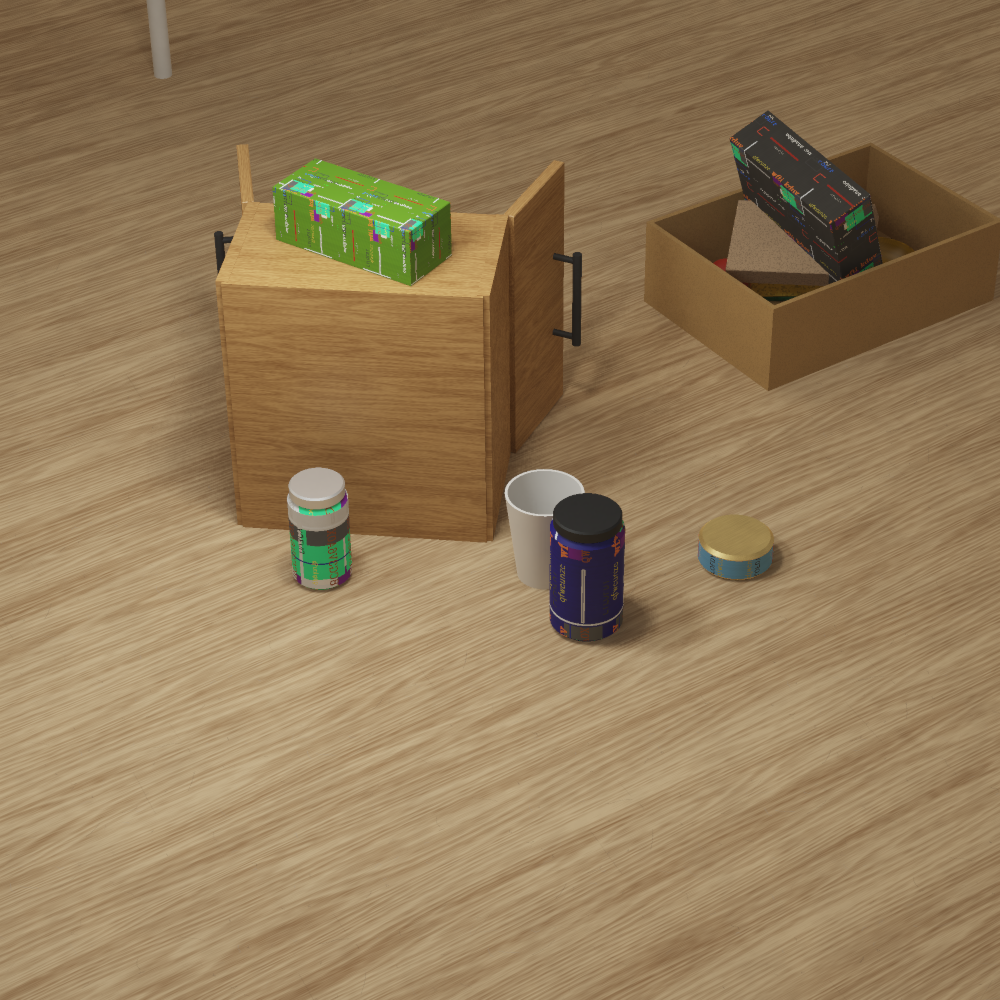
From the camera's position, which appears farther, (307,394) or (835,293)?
(835,293)

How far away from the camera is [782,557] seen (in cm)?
277.1

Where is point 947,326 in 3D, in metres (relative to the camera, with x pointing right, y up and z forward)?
(0.581, 0.225, 3.163)

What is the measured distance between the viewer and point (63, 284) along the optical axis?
3.268 m

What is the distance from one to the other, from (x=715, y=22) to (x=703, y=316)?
3.133 feet

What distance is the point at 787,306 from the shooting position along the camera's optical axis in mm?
2986

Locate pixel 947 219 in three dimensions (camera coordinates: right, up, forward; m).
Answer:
(0.593, 0.371, 3.226)

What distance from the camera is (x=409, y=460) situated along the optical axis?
274.2 centimetres

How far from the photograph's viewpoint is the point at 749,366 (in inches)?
120.52

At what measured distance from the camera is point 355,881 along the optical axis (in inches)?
93.06

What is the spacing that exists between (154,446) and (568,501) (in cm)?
60.9

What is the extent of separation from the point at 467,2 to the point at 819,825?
6.417 feet

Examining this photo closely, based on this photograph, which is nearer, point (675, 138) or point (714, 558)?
point (714, 558)

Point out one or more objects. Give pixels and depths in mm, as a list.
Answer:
- cup (536, 520): 2657 mm
- can (735, 547): 2729 mm

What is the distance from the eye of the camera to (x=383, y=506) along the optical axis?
9.138 ft

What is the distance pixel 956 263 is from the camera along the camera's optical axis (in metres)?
3.131

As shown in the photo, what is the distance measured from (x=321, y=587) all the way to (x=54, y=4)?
1.638 meters
